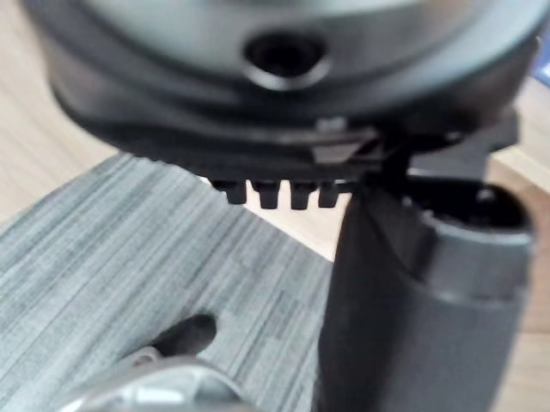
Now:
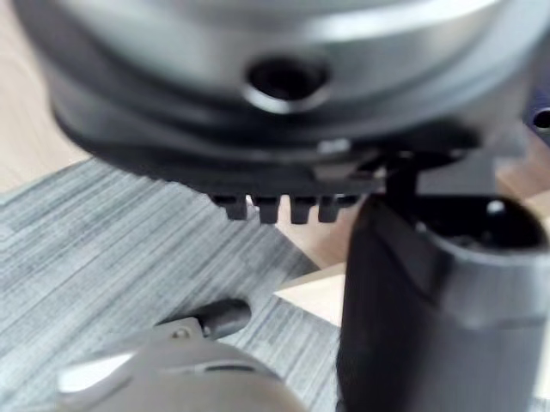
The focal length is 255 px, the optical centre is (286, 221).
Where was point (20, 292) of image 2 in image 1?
[17, 330]
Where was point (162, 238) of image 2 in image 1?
[150, 252]
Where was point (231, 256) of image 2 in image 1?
[223, 258]
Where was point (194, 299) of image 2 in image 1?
[193, 308]
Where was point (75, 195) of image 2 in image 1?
[55, 225]
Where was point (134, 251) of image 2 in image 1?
[123, 271]
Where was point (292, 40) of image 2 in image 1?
moved
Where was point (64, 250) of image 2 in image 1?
[54, 282]
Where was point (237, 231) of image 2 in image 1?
[227, 232]
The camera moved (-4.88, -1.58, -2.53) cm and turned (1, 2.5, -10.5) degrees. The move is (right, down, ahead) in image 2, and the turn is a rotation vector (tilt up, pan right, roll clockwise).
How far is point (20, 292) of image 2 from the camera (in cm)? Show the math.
Match in image 1: (17, 330)
Lens distortion: small
Without the rotation = (17, 330) rotated by (-1, -2.5, 10.5) degrees = (-26, 286)
Disparity in x = -26 - 20 = -46 px
Pixels from centre = -26 - 286 = -312 px
Depth = (focal length · move right - pixels from centre · move ahead) / disparity = (255 · (-4.88) - (-312) · (-2.53)) / (-46) = (-1244.4 - 789.36) / (-46) = -2033.76 / (-46) = 44.2 cm
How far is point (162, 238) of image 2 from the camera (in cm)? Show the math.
Match in image 1: (150, 252)
Lens distortion: small
Without the rotation = (150, 252) rotated by (-1, -2.5, 10.5) degrees = (131, 230)
Disparity in x = 131 - 162 = -31 px
Pixels from centre = 131 - 286 = -155 px
Depth = (focal length · move right - pixels from centre · move ahead) / disparity = (255 · (-4.88) - (-155) · (-2.53)) / (-31) = (-1244.4 - 392.15) / (-31) = -1636.55 / (-31) = 52.8 cm
